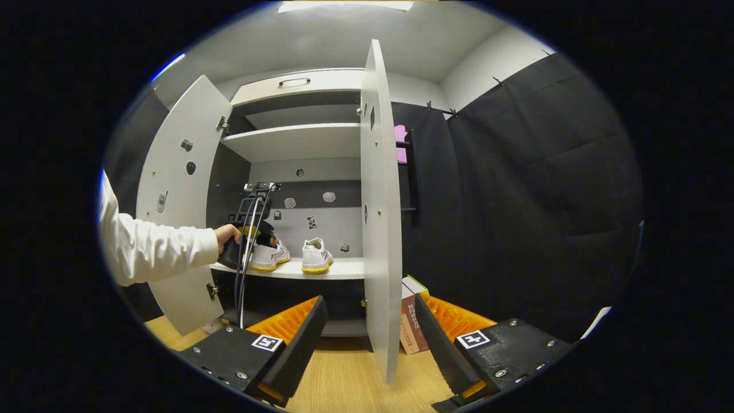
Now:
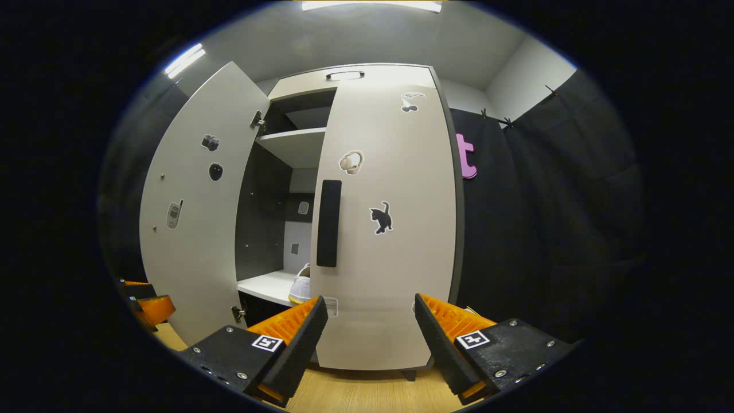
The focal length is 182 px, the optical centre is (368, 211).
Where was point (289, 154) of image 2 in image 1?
[249, 151]
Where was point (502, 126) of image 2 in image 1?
[446, 116]
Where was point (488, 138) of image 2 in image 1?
[431, 128]
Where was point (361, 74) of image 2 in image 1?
[308, 81]
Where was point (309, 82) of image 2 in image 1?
[266, 88]
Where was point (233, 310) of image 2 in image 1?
[208, 287]
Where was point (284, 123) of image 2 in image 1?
[243, 124]
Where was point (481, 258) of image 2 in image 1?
[425, 234]
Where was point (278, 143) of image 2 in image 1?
[240, 142]
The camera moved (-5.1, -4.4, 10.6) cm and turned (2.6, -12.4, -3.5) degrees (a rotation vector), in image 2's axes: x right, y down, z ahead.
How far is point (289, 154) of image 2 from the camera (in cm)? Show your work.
Match in image 1: (249, 151)
Lens distortion: too large to triangulate
Depth by eye ~ 55.0 cm
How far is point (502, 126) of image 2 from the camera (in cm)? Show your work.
Match in image 1: (446, 116)
Lens distortion: too large to triangulate
Depth by eye ~ 80.4 cm
